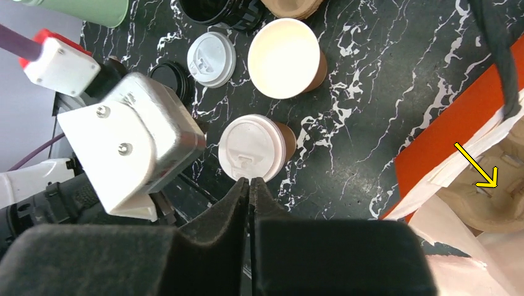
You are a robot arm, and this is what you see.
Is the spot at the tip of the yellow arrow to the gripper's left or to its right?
right
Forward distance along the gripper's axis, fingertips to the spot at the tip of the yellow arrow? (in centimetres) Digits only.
7.2
